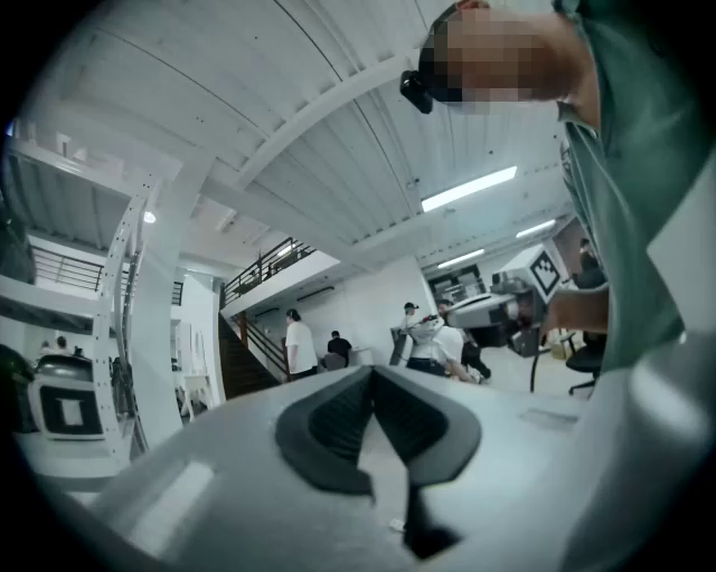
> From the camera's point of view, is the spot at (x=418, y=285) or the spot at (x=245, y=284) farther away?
The spot at (x=245, y=284) is more distant.
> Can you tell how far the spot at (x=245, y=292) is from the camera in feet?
16.0 ft.
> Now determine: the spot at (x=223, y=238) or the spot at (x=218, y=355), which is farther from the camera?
The spot at (x=223, y=238) is deeper.
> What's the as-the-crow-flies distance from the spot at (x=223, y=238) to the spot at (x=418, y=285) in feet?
roughly 24.4 ft
